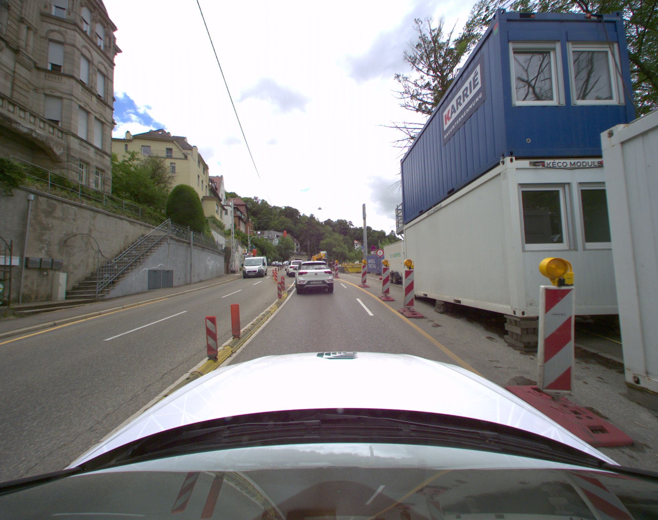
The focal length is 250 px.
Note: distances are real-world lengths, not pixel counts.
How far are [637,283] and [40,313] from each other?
13.9 m

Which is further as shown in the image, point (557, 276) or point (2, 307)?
point (2, 307)

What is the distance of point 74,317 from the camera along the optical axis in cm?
765

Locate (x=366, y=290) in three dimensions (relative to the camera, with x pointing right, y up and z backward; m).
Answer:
(1.68, -1.57, -12.43)

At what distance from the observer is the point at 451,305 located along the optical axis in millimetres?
7269

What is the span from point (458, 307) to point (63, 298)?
50.5 ft

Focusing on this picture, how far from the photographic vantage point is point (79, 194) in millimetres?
12019

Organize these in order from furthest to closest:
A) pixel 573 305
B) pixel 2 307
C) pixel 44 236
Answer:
pixel 44 236, pixel 2 307, pixel 573 305

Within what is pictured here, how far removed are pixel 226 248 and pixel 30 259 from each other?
27136mm

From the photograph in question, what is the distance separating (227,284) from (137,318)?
11.9m

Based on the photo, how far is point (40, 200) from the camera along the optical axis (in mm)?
9572

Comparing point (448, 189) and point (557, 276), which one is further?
point (448, 189)

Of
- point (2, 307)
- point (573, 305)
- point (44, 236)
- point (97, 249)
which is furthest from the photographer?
point (97, 249)

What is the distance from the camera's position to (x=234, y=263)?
31533 millimetres

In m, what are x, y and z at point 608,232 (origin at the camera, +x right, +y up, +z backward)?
(3.16, 0.30, -2.83)

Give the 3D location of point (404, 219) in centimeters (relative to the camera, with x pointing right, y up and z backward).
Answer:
(293, 159, -1026)

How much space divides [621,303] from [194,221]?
24158mm

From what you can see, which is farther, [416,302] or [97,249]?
[97,249]

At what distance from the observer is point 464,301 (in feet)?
19.2

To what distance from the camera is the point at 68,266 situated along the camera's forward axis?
1072cm

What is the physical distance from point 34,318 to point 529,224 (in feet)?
47.7

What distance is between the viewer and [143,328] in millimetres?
6130

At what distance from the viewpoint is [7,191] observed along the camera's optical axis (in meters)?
8.35
